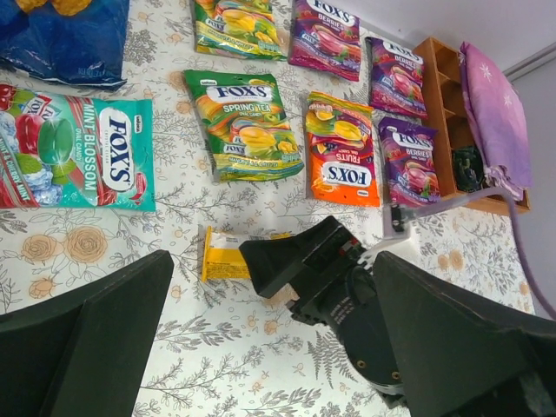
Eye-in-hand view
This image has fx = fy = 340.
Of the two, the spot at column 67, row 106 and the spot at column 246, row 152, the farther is the spot at column 246, row 152.
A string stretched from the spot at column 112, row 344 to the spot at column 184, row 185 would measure 336mm.
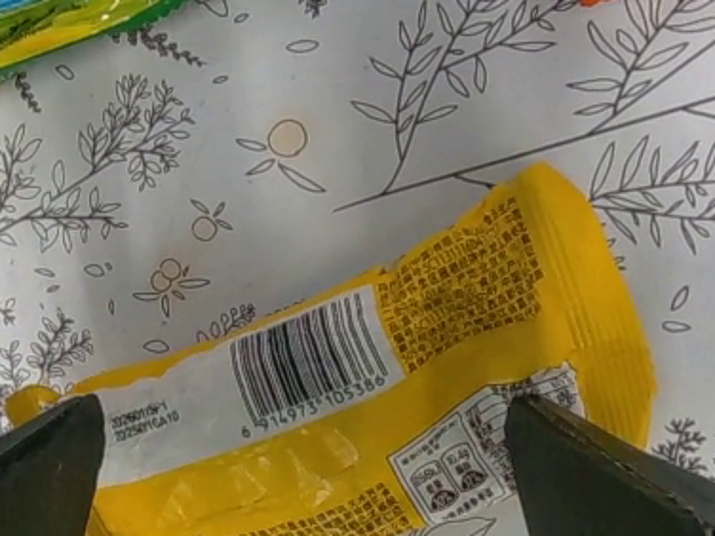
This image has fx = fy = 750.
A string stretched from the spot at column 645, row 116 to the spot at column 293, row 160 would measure 69mm.
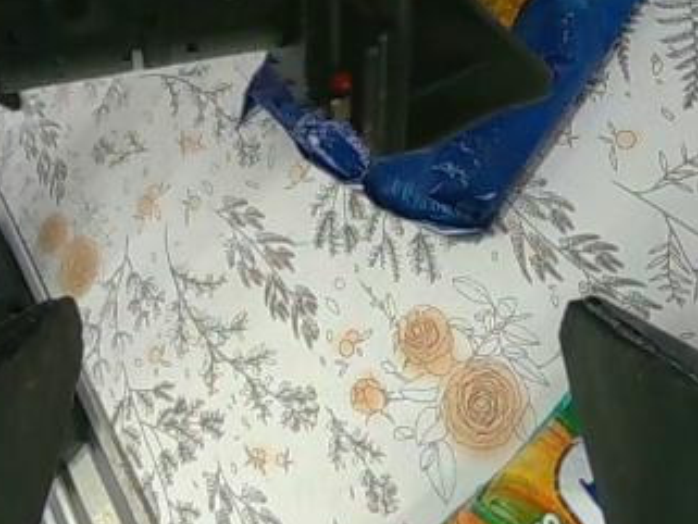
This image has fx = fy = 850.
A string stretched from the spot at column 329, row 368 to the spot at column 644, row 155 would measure 175mm.
